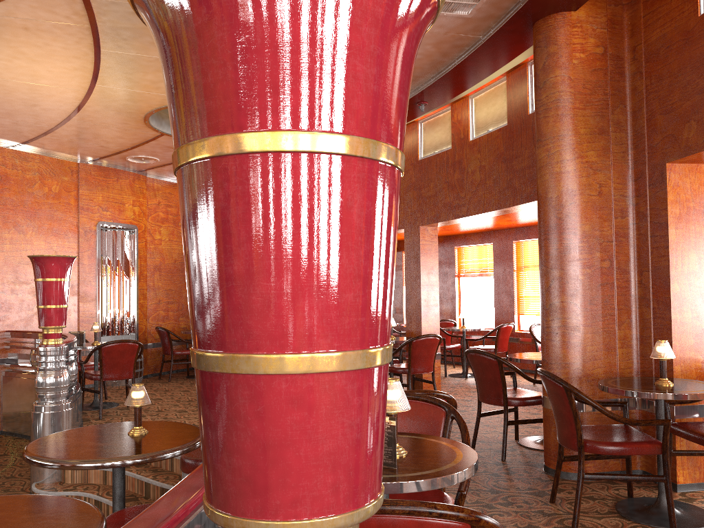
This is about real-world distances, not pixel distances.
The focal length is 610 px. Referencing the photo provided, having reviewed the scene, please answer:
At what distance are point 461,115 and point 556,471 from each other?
13.4 ft

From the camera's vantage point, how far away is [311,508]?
2.10ft

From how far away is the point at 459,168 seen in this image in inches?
259

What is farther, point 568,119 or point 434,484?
point 568,119

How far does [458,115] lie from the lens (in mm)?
6594

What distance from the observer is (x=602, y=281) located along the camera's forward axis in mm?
4107

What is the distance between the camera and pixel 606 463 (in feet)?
13.3

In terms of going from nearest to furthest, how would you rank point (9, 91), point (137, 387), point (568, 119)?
point (137, 387) → point (568, 119) → point (9, 91)

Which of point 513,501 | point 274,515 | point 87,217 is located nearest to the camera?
point 274,515

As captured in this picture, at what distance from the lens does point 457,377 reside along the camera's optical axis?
353 inches

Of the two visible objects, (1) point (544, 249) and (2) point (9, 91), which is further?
(2) point (9, 91)

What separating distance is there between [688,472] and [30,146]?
790cm

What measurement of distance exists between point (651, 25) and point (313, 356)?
425cm

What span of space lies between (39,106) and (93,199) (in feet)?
8.64

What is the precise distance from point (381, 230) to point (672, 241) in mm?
3727

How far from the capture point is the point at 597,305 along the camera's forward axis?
4.09m

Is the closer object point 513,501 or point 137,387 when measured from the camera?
point 137,387

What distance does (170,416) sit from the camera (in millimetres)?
6419

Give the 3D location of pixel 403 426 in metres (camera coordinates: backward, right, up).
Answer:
(-2.65, 0.23, -0.67)

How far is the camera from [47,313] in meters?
5.14

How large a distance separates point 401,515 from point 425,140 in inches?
250

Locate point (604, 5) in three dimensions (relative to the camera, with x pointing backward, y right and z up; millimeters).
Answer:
(-4189, 1736, 1832)

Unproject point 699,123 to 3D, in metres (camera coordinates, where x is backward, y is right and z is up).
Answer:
(-3.55, 2.02, 0.87)
